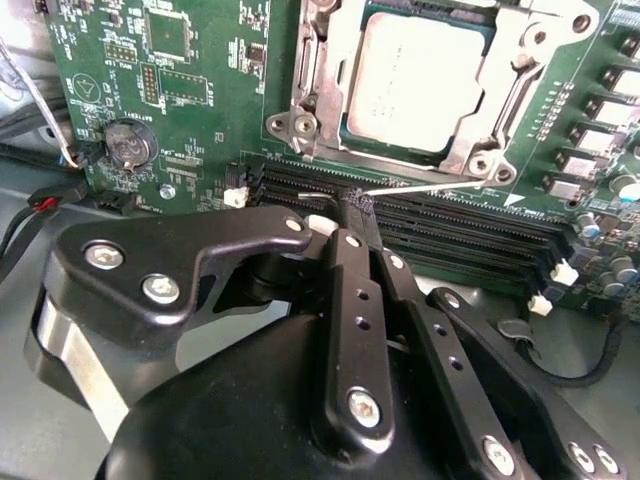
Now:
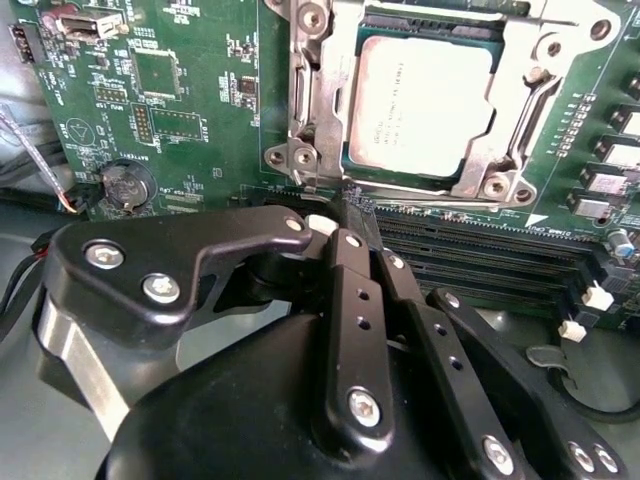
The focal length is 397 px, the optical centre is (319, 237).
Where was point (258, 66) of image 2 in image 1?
[267, 35]
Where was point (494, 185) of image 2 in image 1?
[478, 163]
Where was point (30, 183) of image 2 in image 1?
[27, 140]
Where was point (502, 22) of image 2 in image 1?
[495, 9]
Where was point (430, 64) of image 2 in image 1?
[428, 43]
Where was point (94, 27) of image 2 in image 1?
out of view
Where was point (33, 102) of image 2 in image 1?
[39, 56]
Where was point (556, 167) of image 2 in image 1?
[535, 150]
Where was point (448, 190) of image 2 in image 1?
[436, 166]
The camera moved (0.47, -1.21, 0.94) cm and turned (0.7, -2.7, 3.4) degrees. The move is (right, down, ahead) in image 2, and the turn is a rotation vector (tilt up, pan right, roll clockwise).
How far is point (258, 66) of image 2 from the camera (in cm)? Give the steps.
Match in image 1: (267, 35)
Lens distortion: small
Without the rotation = (267, 35) rotated by (-0.7, 2.7, -3.4) degrees = (275, 45)
Shift in y = 45 − 66 = -21 px
Pixels from centre = 45 − 237 = -192 px
Depth = (focal length × move down − pixels from centre × move ahead) ÷ shift = (397 × (-1.21) − (-192) × 0.94) ÷ (-21) = (-480.37 − (-180.48)) ÷ (-21) = -299.89 ÷ (-21) = 14.3 cm
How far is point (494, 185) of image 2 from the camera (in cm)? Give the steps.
Match in image 1: (478, 163)
Lens distortion: small
Without the rotation = (478, 163) rotated by (-0.7, 2.7, -3.4) degrees = (495, 157)
Shift in y = 157 − 185 = -28 px
Pixels from centre = 157 − 237 = -80 px
Depth = (focal length × move down − pixels from centre × move ahead) ÷ shift = (397 × (-1.21) − (-80) × 0.94) ÷ (-28) = (-480.37 − (-75.2)) ÷ (-28) = -405.17 ÷ (-28) = 14.5 cm
